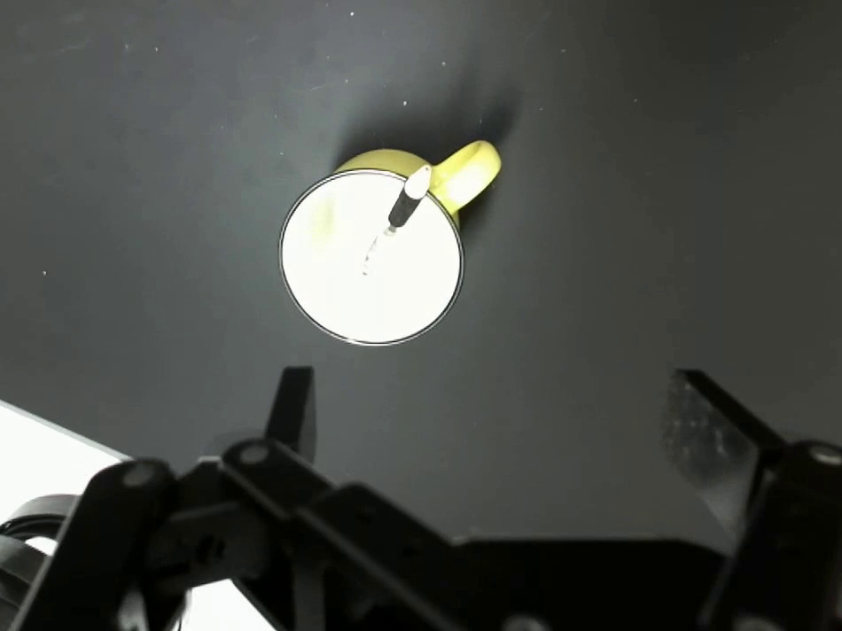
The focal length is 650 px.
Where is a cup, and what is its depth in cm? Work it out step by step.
Location: (374, 308)
Endpoints: (296, 201), (463, 257)
Apparent size = sqrt((463 - 296)^2 + (257 - 201)^2) = 176 px
Actual size: about 8.8 cm
Depth = focal length * actual size / apparent size = 650 * 8.8 / 176 = 32.5 cm
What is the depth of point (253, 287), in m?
0.447
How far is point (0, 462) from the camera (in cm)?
55.5
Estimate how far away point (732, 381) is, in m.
0.425
